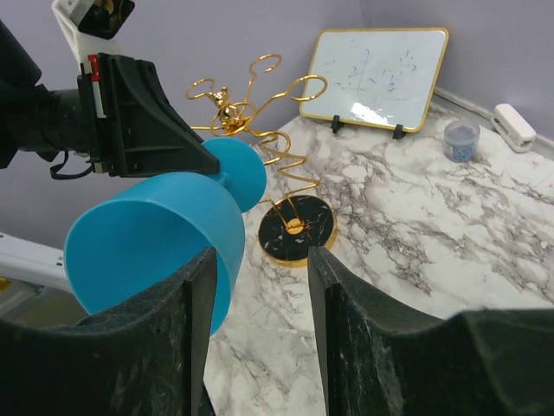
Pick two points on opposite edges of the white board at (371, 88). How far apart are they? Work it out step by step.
Actual span ≈ 21.2 cm
Edge pixels: (366, 124), (380, 28)
Span in pixels = √((380 − 366)² + (124 − 28)²) = 97 px
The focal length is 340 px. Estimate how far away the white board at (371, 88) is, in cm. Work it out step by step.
Distance from the camera = focal length × actual span ÷ span in pixels = 340 × 21.2 ÷ 97 = 74.3 cm
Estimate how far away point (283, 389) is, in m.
0.511
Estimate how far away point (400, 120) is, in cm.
70.5
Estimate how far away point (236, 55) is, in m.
0.754
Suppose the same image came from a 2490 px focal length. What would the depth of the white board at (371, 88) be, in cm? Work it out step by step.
Distance from the camera = focal length × actual span ÷ span in pixels = 2490 × 21.2 ÷ 97 = 544.2 cm
